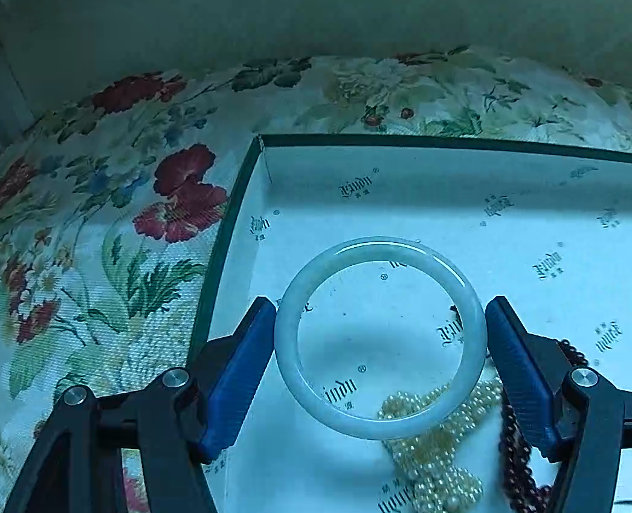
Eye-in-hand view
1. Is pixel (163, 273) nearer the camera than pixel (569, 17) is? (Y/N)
Y
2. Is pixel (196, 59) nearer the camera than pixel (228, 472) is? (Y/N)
N
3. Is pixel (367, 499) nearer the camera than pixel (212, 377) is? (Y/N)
N
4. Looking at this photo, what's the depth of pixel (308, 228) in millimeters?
around 187 mm
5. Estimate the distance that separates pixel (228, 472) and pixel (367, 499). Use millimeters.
around 55 mm
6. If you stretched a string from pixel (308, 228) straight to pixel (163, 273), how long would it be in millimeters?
around 81 mm
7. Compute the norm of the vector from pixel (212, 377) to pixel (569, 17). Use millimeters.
around 459 mm
